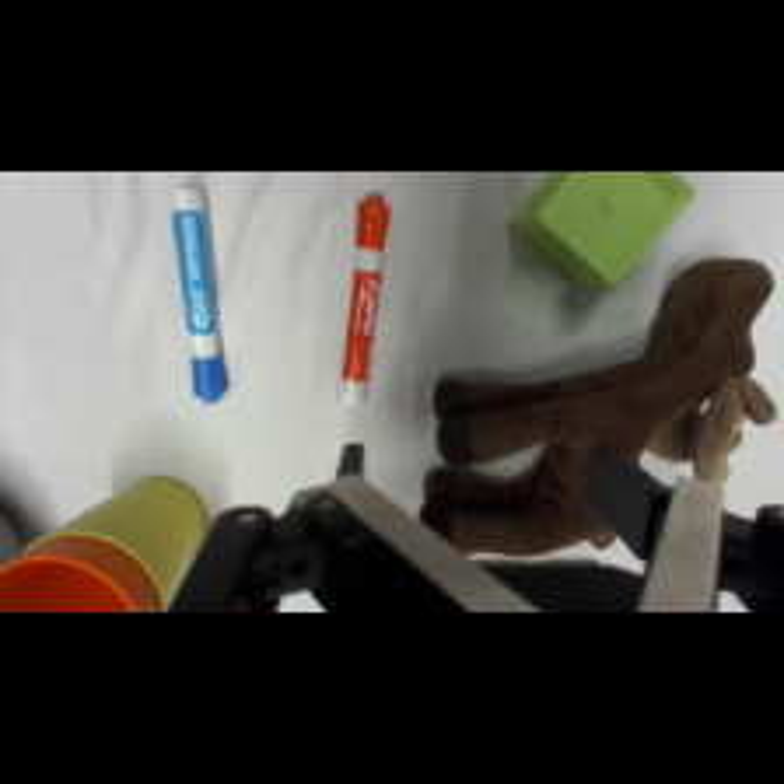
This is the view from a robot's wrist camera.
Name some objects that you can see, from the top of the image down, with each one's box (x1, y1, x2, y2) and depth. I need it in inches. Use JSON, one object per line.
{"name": "green block", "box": [511, 172, 696, 287], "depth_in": 7.8}
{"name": "blue marker", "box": [172, 189, 228, 402], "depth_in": 9.1}
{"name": "red marker", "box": [343, 196, 392, 406], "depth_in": 9.1}
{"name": "brown plush toy", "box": [420, 259, 777, 556], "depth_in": 8.9}
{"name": "yellow cup", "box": [28, 480, 206, 609], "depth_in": 9.5}
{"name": "orange cup", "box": [0, 539, 161, 612], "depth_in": 8.8}

